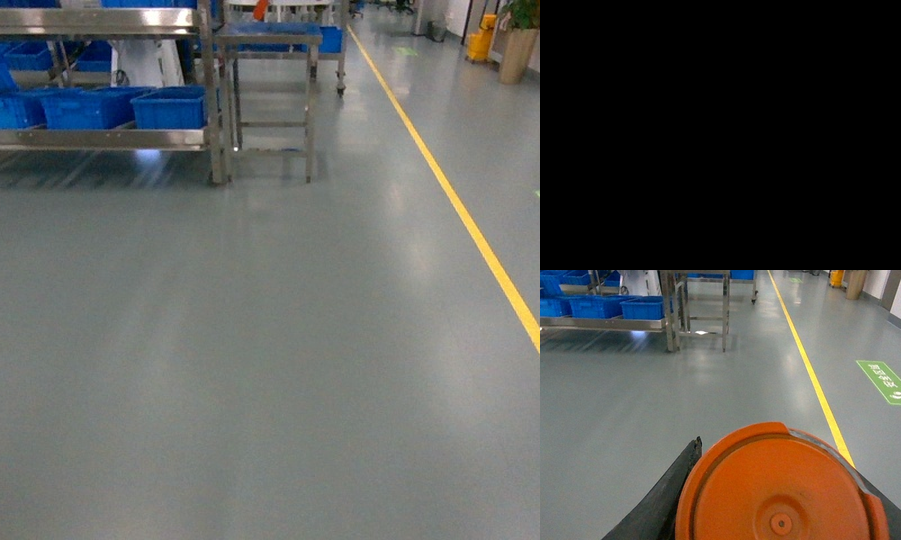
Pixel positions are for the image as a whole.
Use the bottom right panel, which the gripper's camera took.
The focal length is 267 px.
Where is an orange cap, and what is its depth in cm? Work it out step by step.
Location: (776, 488)
Edges: (686, 480), (862, 480)
Size in the image = 862 - 686 = 176 px
Actual size ≈ 4.4 cm
Depth = focal length * actual size / size in the image = 267 * 4.4 / 176 = 6.7 cm
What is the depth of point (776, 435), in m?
0.070
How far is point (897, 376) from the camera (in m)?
2.351
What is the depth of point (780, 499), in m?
0.064
